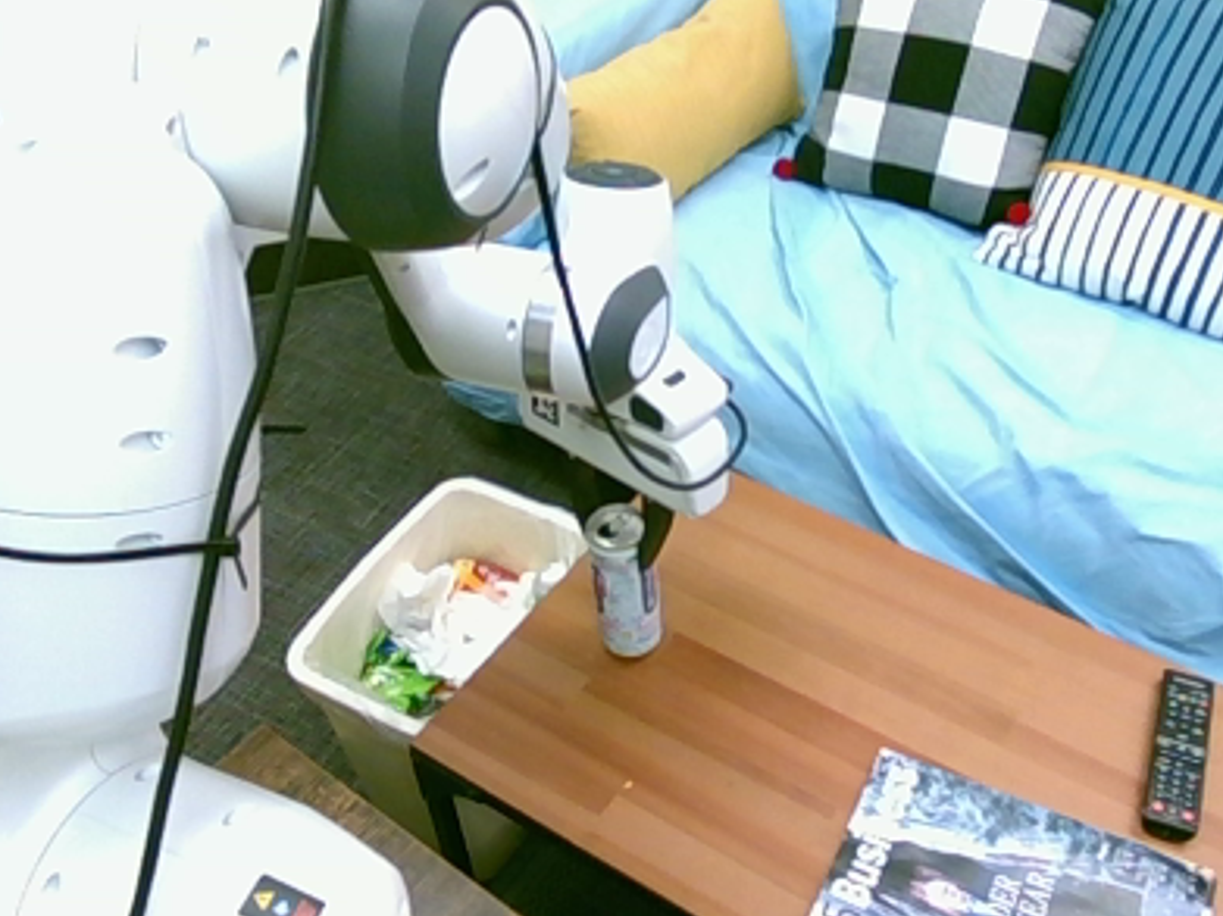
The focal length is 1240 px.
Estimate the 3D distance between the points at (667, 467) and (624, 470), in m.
0.05
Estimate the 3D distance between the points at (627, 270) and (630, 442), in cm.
18.3
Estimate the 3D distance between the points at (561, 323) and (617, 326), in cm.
3.6
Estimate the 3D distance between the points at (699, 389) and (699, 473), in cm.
6.2
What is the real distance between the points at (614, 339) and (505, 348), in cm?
7.3
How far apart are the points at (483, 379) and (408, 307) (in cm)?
7.3
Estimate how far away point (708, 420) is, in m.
0.93
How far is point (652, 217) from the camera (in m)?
0.83
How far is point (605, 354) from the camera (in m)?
0.79
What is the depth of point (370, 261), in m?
0.73
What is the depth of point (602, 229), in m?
0.81
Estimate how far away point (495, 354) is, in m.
0.81
